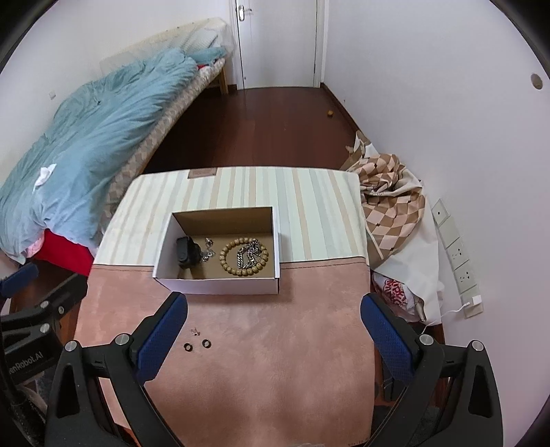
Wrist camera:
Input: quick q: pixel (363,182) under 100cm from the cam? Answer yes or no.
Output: Yes
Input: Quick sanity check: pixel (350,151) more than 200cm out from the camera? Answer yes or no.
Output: No
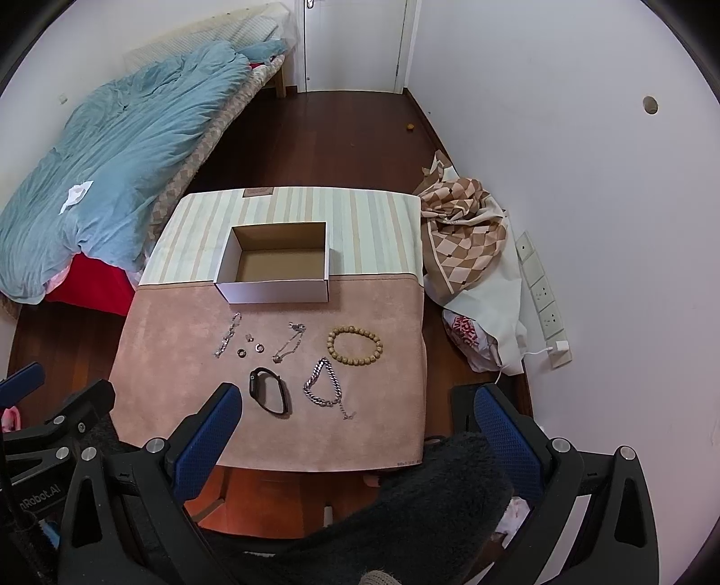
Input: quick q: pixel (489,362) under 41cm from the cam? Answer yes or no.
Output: No
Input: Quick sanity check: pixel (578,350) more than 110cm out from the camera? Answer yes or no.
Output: No
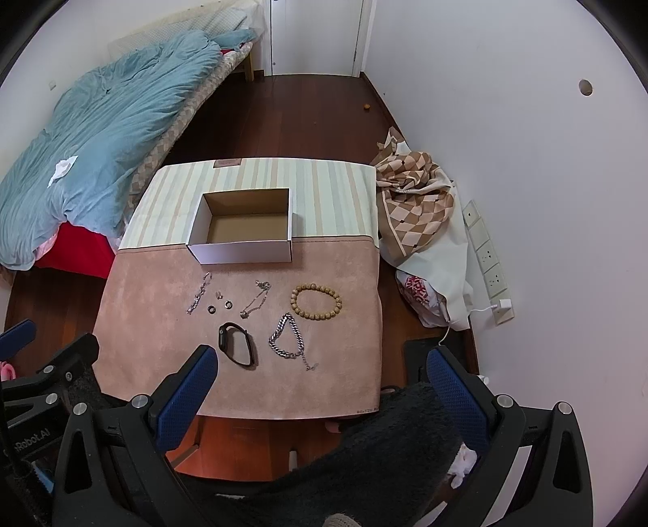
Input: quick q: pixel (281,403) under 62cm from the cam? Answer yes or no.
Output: Yes
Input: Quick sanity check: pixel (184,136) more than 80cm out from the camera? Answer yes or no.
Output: Yes
